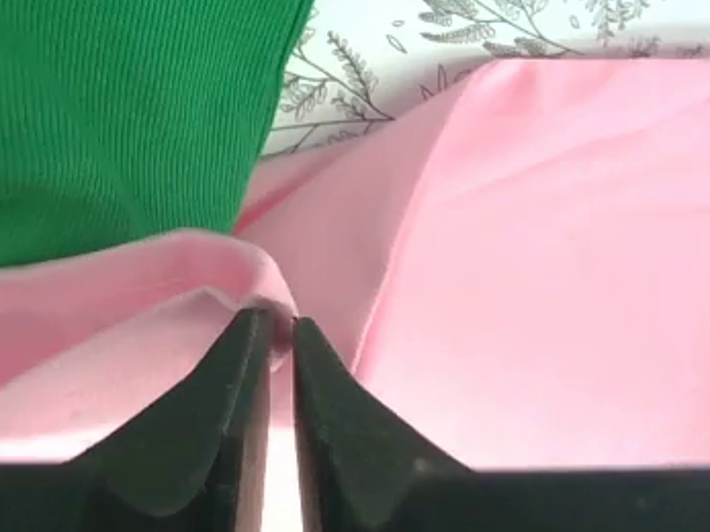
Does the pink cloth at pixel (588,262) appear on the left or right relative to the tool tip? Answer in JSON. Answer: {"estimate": "right"}
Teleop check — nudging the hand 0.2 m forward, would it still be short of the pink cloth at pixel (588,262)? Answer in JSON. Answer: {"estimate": false}
